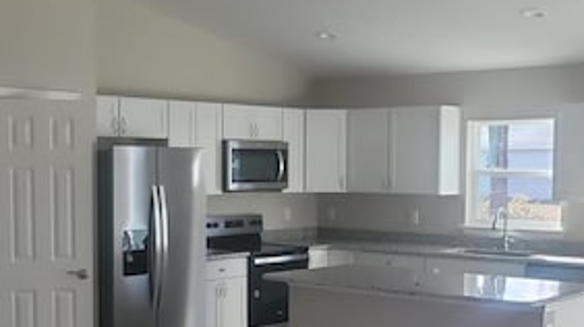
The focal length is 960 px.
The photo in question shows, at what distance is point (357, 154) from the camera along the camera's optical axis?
848cm

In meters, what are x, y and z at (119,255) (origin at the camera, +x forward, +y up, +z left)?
(6.28, -0.61, 1.14)

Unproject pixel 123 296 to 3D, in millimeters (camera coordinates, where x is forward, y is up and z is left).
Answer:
(6303, -885, 1119)

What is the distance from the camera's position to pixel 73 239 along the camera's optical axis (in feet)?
19.3

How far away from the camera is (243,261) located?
747 cm

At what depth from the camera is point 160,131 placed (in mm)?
7180

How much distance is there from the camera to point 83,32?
242 inches

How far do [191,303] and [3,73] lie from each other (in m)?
2.06

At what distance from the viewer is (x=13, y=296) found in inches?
226

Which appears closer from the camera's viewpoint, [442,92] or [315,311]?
[315,311]

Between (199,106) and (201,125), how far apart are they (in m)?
0.15

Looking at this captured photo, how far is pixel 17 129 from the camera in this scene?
18.9 feet

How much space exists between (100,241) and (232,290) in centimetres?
145

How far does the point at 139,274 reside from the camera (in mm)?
6387

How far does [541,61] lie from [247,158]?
240 centimetres

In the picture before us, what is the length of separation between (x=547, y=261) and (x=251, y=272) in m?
2.25

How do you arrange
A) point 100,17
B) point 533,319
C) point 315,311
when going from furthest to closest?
point 100,17, point 315,311, point 533,319

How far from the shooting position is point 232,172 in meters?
7.65

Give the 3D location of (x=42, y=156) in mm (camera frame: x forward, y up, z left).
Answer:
(5813, 41, 1508)

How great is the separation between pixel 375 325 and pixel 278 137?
2.72 meters

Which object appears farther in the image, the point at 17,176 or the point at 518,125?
the point at 518,125

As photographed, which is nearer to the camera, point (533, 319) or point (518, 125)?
point (533, 319)

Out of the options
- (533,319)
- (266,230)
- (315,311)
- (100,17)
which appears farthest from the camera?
(266,230)
